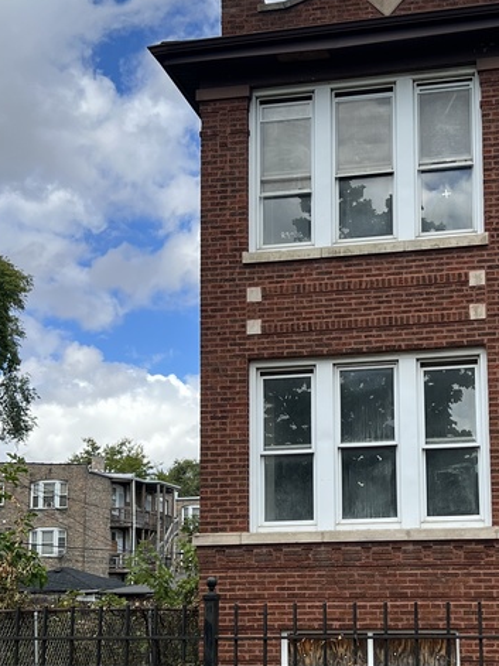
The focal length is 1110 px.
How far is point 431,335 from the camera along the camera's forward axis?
12.0m

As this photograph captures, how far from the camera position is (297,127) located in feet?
43.6

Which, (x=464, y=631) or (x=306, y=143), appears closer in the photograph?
(x=464, y=631)

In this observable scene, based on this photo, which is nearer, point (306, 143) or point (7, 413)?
point (306, 143)

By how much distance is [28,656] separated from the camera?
11.3m

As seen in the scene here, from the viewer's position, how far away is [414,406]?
39.5 feet

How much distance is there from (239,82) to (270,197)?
54.6 inches

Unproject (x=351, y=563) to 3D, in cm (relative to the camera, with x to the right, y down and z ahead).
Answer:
(109, 247, 1172)

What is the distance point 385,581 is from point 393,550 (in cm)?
34

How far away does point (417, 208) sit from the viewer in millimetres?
12534

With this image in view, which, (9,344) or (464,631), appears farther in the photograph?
(9,344)

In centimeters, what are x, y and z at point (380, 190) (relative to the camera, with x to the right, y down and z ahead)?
(150, -160, 1279)

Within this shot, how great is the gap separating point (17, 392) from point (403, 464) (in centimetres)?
4010

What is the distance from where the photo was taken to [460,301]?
1199 cm

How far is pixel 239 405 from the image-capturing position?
12574mm

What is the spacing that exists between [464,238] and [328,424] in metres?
2.51

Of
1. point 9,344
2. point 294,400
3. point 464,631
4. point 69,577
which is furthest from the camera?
point 9,344

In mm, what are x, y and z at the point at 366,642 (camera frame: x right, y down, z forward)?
(1212, 3208, 11245)

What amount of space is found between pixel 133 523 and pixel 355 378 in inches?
2269

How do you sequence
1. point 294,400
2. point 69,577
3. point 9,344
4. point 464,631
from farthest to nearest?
point 9,344, point 69,577, point 294,400, point 464,631

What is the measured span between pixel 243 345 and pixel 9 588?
12.1ft

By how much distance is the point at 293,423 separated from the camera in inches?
493

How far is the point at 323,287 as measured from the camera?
12516 millimetres
